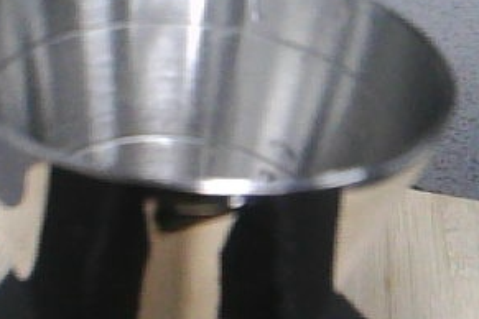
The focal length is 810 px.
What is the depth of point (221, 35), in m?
0.125
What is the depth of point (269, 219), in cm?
6.3
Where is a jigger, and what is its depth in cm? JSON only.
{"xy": [185, 120], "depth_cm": 13.4}
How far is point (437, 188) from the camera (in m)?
0.358
